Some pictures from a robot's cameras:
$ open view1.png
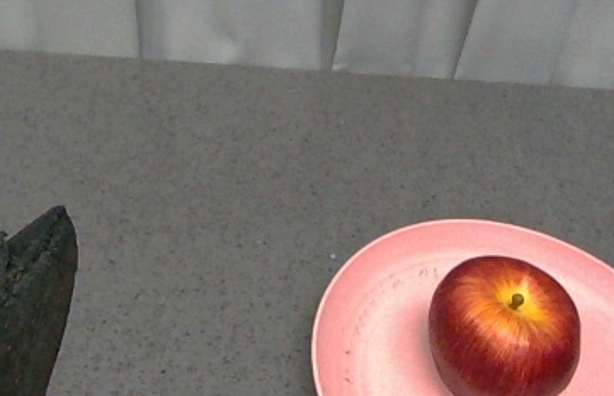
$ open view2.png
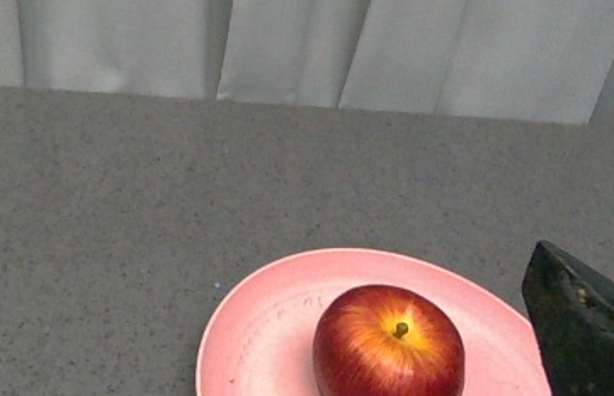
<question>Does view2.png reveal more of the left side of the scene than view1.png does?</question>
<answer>no</answer>
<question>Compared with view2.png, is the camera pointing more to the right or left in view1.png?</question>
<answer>left</answer>
